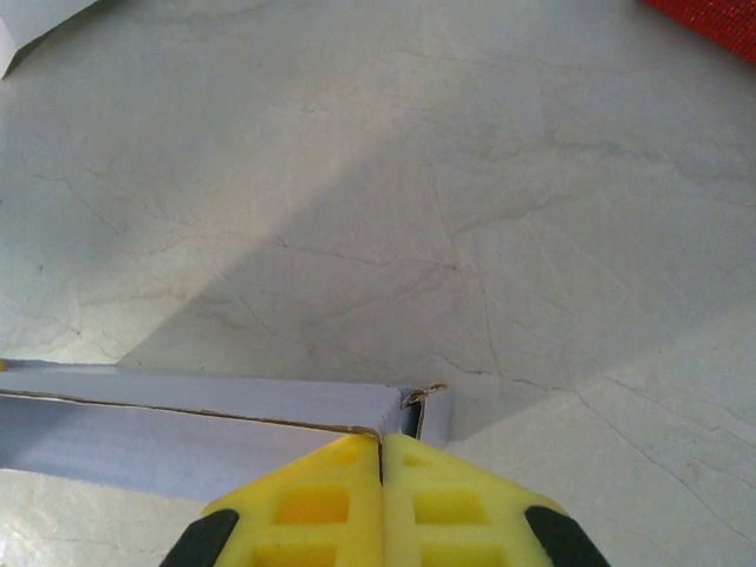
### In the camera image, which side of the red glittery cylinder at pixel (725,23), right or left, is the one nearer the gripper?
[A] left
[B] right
[A] left

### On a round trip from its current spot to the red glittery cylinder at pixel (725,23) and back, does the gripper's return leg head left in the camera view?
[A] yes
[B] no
[A] yes

